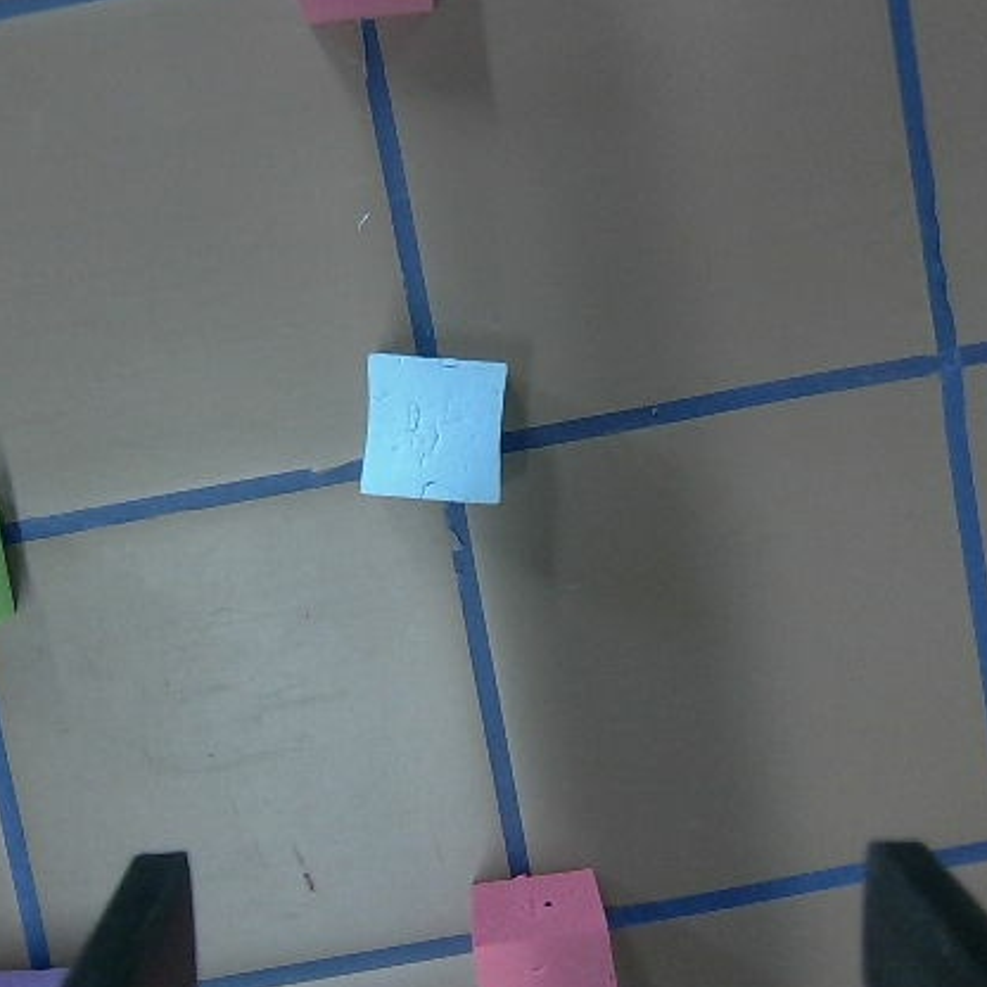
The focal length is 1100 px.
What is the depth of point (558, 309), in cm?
51.7
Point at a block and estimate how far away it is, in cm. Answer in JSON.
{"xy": [437, 406], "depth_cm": 46.5}
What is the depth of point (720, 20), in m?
0.505
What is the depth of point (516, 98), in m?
0.509
